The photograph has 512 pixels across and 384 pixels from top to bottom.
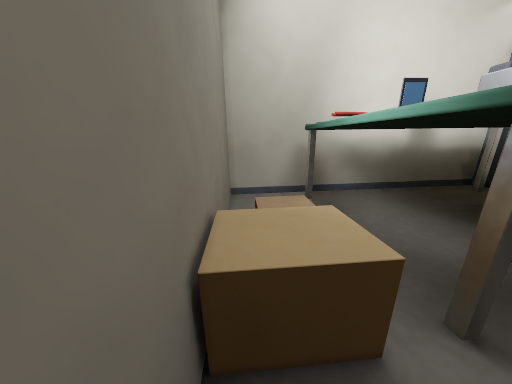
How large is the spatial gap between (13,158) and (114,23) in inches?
7.28

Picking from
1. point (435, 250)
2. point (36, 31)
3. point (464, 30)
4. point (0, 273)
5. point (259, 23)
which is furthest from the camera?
point (464, 30)

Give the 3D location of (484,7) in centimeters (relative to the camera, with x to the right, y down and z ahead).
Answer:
(227.7, -183.9, 186.3)

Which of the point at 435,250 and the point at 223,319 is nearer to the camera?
the point at 223,319

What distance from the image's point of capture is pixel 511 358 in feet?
1.780

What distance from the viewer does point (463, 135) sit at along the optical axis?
2217 mm

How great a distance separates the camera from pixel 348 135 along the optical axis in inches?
82.72

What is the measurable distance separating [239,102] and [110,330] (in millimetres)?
2029

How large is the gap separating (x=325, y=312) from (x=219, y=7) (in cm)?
225.7

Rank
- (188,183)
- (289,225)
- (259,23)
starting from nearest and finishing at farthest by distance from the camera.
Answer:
1. (188,183)
2. (289,225)
3. (259,23)

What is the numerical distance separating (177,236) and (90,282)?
208 mm

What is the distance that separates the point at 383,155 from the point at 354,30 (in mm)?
1322

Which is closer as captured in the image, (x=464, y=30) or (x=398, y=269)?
(x=398, y=269)

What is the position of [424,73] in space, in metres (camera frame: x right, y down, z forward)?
(1.791, -1.260, 1.987)

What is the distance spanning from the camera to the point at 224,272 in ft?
1.383

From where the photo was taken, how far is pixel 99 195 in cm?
16.7

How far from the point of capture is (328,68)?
6.221 feet

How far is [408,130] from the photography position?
2144mm

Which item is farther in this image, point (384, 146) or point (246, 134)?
point (384, 146)

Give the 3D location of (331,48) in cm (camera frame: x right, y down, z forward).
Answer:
(74.7, -141.9, 184.9)

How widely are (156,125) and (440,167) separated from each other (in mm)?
3165

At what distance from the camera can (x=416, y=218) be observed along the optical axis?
1.463 m

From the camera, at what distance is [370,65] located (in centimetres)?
192.1
